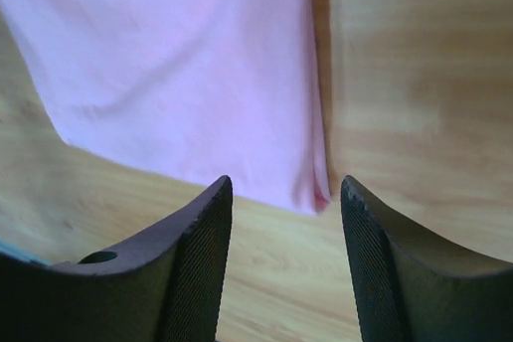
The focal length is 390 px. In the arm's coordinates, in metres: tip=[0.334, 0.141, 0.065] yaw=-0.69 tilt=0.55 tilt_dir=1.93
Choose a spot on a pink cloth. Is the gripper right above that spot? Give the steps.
Pink cloth: at (156, 10)
Going straight down, the gripper lands at: (338, 119)
Offset right in the picture ≈ -0.097 m
Offset up in the picture ≈ 0.043 m
Picture right, in the arm's axes = (cos(yaw), sin(yaw)) = (cos(-0.69), sin(-0.69)) = (0.771, -0.637)
Picture up, in the arm's axes = (-sin(yaw), cos(yaw)) = (0.637, 0.771)
Move = offset right * picture right + offset up * picture up = -0.097 * (0.771, -0.637) + 0.043 * (0.637, 0.771) = (-0.047, 0.095) m
Target = tip + move = (0.334, 0.141) + (-0.047, 0.095) = (0.287, 0.236) m
Length of the move = sqrt((-0.047)^2 + 0.095^2) = 0.106 m
Lined up (within 0.02 m)? 0.106 >= 0.02, so no
